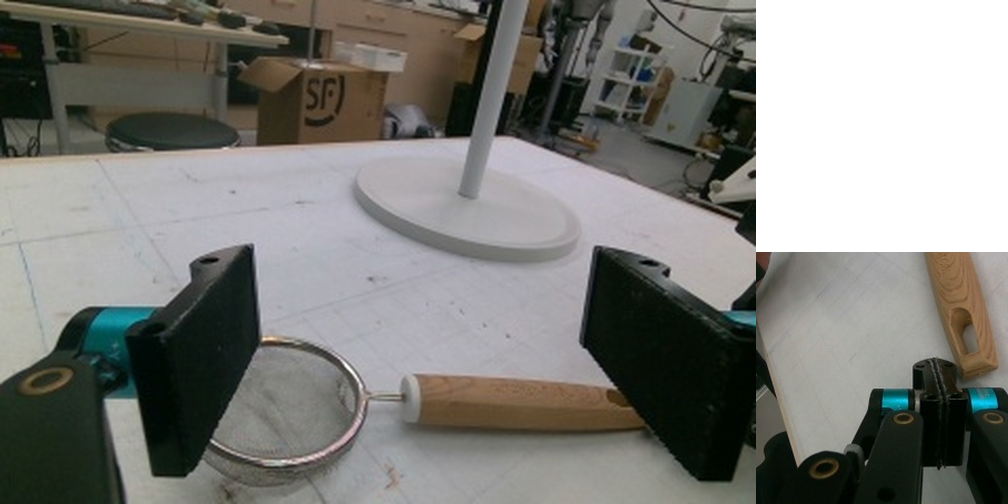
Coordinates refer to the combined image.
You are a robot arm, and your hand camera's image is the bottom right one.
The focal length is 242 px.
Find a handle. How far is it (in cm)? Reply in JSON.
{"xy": [962, 310], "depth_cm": 10.8}
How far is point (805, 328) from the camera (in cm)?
19.1
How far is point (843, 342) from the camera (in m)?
0.16
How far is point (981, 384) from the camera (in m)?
0.10
